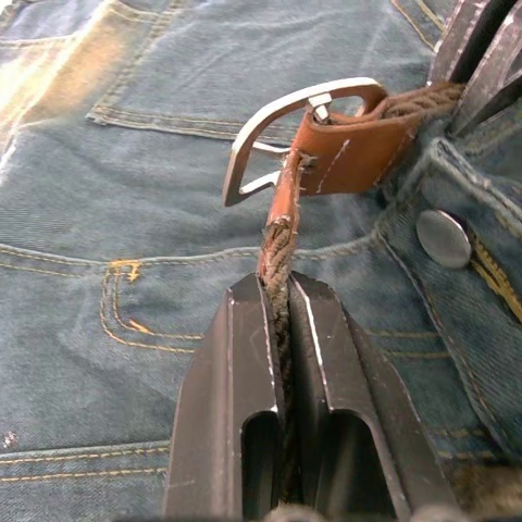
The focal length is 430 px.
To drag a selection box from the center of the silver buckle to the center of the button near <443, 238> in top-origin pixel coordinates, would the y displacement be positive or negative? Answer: Positive
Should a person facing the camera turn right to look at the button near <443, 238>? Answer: No
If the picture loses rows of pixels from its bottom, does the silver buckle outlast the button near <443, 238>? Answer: Yes
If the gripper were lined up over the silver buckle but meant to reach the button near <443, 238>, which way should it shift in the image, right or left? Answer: Right
